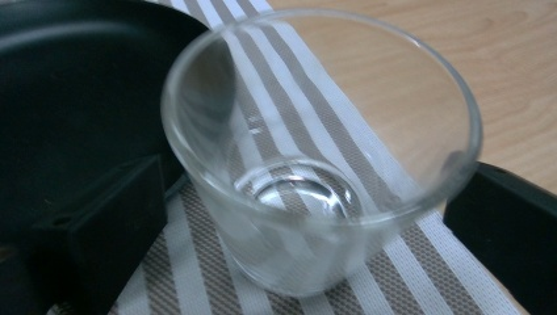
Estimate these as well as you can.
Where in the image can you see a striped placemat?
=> (406, 261)
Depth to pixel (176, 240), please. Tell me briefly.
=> Depth: 5.1 in.
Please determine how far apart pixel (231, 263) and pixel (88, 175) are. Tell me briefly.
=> About 3.4 in apart.
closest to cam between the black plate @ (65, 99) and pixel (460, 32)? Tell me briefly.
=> Going with the black plate @ (65, 99).
